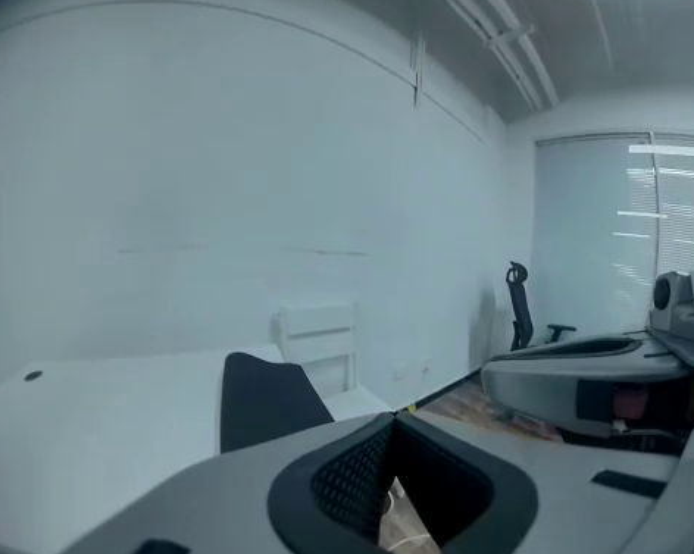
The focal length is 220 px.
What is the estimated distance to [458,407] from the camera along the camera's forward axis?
126.7 centimetres

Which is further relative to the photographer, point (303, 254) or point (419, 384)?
point (419, 384)

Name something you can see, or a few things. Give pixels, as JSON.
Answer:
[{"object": "mat", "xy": [268, 397]}]

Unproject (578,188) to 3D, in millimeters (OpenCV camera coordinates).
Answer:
(1817, -813, 1193)

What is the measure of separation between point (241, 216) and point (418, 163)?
952 mm

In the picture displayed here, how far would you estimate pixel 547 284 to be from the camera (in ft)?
4.63

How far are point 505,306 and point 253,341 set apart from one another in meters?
1.92

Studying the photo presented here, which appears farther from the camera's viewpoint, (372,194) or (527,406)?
(372,194)

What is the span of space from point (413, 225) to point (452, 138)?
2.455 feet

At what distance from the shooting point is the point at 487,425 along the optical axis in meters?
1.04

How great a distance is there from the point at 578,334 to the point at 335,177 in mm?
2036

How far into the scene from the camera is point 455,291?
1.39 m

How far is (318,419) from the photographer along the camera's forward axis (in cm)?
34.6

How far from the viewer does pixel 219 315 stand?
0.74 meters

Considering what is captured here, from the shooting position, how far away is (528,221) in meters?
1.56

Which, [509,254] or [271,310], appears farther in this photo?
[509,254]

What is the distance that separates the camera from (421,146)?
1.17 m

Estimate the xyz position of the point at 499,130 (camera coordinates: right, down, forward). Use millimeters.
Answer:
(1350, -1457, 1639)
